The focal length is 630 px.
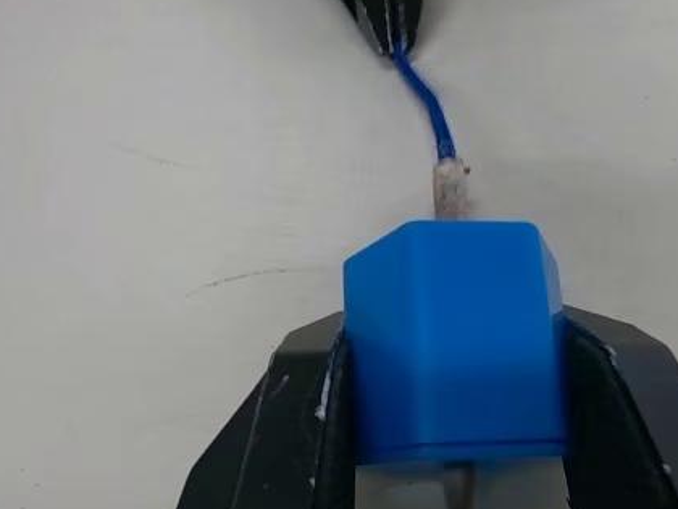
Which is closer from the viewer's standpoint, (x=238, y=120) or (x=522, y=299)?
(x=522, y=299)

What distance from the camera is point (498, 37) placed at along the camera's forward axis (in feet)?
0.410

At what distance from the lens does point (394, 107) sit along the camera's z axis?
0.122 m

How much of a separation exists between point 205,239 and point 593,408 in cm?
7.2

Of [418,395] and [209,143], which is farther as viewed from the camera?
[209,143]

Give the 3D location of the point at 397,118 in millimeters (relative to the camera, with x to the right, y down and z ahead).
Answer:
(11, -26, 121)

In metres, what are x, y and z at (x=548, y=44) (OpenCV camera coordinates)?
(0.041, -0.042, 0.124)

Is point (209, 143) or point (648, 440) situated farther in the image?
point (209, 143)

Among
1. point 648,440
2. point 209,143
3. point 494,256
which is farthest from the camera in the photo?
point 209,143

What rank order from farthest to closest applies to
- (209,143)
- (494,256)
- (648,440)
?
(209,143), (494,256), (648,440)

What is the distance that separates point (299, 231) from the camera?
0.114 m

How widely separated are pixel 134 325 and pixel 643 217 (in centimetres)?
9.1

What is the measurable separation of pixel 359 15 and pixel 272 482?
0.090 meters

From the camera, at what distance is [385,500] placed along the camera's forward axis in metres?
0.090

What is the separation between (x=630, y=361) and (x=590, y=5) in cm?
8.8

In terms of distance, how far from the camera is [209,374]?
4.14 inches

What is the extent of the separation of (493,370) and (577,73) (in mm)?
73

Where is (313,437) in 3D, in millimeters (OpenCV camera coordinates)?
(-3, 19, 65)

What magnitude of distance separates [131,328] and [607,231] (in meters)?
0.084

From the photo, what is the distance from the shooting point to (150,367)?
0.106 meters

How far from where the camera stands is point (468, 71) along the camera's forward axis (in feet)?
0.400

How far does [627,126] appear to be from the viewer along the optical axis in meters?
0.116

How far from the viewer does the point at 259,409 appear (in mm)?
69
